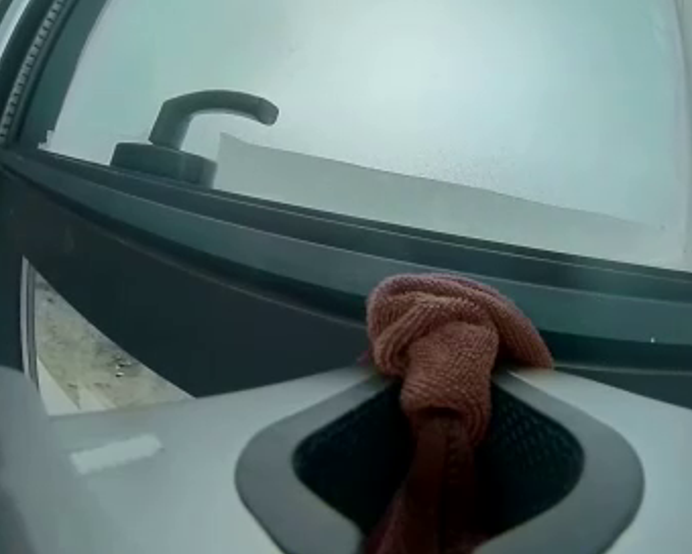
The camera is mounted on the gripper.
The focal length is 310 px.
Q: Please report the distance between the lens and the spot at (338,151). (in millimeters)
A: About 201mm
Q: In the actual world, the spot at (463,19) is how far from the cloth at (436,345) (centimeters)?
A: About 22.3cm
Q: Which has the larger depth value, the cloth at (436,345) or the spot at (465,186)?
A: The spot at (465,186)
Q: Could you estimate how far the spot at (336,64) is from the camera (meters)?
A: About 0.200m
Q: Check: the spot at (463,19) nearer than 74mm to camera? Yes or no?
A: No
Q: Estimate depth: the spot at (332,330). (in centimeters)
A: About 13.4cm
